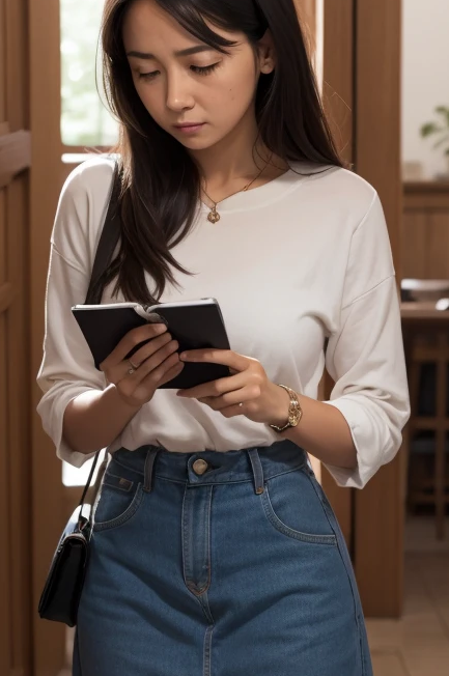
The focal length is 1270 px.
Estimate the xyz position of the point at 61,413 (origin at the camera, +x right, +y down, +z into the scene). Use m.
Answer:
(-0.24, 0.11, 1.86)

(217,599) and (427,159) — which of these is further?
(427,159)

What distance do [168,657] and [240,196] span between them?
2.20 ft

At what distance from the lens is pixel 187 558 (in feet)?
5.71

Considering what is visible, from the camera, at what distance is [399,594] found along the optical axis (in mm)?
4278

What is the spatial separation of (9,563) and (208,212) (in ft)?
5.24

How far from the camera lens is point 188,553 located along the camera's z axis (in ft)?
5.71

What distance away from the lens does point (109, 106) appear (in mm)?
1905

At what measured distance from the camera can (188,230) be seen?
6.08 ft

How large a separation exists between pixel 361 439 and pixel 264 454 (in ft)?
0.45

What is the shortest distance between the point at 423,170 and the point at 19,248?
9.87 feet

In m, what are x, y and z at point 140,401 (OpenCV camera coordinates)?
(-0.11, 0.09, 1.70)

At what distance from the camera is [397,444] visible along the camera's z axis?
1.85 m

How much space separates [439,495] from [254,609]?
11.6ft

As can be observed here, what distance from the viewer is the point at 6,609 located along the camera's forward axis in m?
3.16

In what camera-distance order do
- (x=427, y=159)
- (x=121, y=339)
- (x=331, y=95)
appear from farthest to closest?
(x=427, y=159) > (x=331, y=95) > (x=121, y=339)

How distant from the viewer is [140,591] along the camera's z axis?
177cm

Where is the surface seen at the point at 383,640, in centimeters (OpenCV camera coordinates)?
(51, 97, 409)

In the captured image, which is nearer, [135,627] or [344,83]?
[135,627]

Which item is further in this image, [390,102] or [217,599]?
[390,102]

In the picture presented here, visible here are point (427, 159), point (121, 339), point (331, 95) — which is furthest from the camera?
point (427, 159)

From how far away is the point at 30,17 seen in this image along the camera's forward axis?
128 inches

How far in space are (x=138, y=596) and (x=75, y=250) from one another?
0.51 metres
